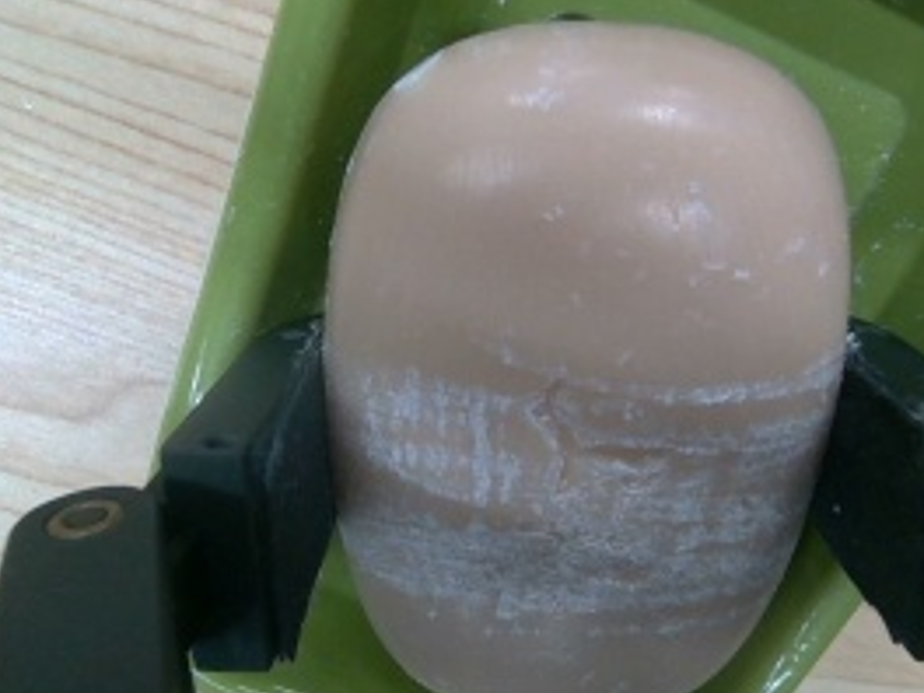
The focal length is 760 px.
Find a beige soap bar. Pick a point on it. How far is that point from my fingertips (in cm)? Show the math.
Where the fingertips would meet: at (583, 386), depth ≈ 11.2 cm
Beige soap bar: at (582, 334), depth ≈ 6.8 cm
Forward = object depth - fingertip depth = 6.8 - 11.2 = -4.4 cm
Right of the fingertips ≈ -0.4 cm
Down from the fingertips ≈ -0.7 cm
Total distance = sqrt(forward^2 + right^2 + down^2) = sqrt((-4.4)^2 + (-0.4)^2 + (-0.7)^2) = 4.5 cm
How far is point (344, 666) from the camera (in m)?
0.110
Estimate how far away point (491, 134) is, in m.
0.066
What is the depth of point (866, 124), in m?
0.103
